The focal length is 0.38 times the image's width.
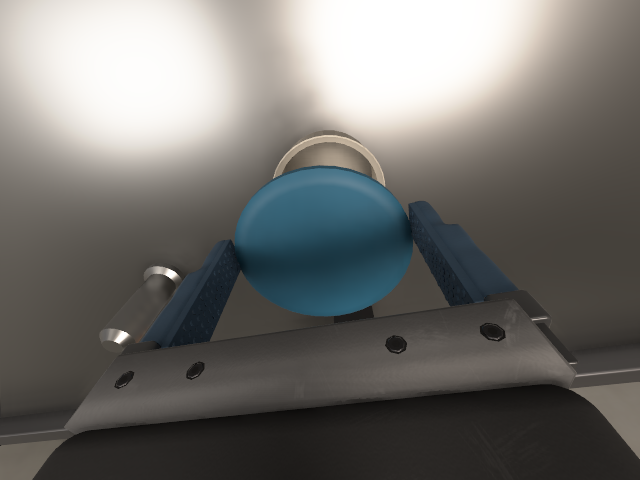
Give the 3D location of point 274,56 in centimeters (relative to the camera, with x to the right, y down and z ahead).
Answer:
(-3.9, -15.8, 22.3)

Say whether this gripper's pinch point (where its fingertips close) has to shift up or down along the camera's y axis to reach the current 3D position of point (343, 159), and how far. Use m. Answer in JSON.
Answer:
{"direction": "up", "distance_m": 0.080}

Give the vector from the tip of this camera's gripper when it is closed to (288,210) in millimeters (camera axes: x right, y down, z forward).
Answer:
(-16, -13, -18)

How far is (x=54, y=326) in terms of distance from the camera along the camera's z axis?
0.41m

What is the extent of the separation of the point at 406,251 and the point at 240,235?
9.5cm

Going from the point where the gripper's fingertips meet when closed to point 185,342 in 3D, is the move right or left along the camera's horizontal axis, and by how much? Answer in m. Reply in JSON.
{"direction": "left", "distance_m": 0.052}

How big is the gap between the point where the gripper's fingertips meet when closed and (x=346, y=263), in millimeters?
23

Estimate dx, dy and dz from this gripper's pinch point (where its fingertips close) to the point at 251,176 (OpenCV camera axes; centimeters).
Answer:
(-7.3, -6.6, 12.5)

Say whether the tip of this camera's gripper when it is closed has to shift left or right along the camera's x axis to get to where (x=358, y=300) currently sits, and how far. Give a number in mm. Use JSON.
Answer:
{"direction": "right", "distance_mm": 26}

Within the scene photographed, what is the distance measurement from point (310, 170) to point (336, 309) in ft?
0.32

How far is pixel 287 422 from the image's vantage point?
0.05 m

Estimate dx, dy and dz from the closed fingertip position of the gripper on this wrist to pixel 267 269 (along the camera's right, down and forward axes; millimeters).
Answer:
(-32, 21, 4)

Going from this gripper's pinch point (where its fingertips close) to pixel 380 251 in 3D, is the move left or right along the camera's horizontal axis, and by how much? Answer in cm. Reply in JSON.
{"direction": "right", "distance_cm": 3.5}

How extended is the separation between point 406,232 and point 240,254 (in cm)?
9.6

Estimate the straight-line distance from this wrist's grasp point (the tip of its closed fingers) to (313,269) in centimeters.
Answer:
2.1

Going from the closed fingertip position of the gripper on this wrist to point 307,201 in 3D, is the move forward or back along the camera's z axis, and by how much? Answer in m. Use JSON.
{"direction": "back", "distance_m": 0.020}

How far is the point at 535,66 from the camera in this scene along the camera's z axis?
224mm

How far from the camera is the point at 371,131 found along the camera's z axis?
9.97 inches

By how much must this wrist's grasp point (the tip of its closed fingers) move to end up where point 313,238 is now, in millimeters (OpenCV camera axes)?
(-3, 2, -9)

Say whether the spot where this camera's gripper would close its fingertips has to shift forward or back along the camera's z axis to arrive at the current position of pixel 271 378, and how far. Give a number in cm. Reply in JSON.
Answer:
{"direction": "back", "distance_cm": 9.5}
